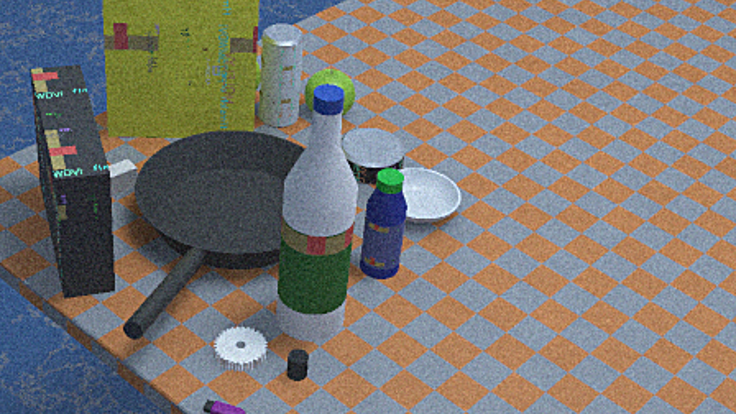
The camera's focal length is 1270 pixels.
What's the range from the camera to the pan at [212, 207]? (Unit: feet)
5.1
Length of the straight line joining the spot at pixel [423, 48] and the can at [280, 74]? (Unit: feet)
1.1
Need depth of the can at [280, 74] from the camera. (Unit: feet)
5.4
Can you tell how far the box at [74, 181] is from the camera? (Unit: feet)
4.3
